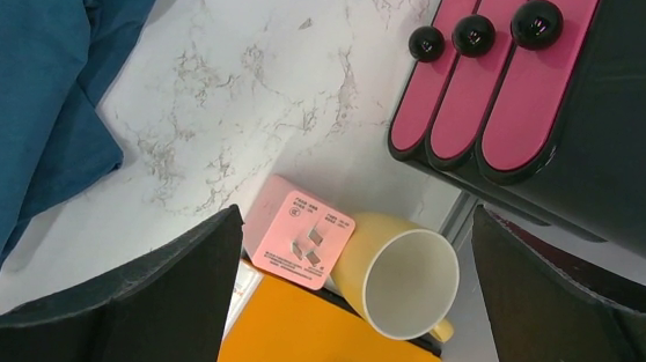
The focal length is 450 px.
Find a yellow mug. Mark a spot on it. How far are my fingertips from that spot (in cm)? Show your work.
Where the fingertips would meet: pixel (355, 220), depth ≈ 14.9 cm
Yellow mug: pixel (395, 272), depth ≈ 36.5 cm
Forward = object depth - fingertip depth = 36.5 - 14.9 = 21.6 cm
Right of the fingertips ≈ 2.9 cm
Down from the fingertips ≈ 7.2 cm
Straight-line distance = √(forward² + right² + down²) = √(21.6² + 2.9² + 7.2²) = 23.0 cm
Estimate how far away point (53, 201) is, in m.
0.29
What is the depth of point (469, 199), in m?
0.47
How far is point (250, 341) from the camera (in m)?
0.35
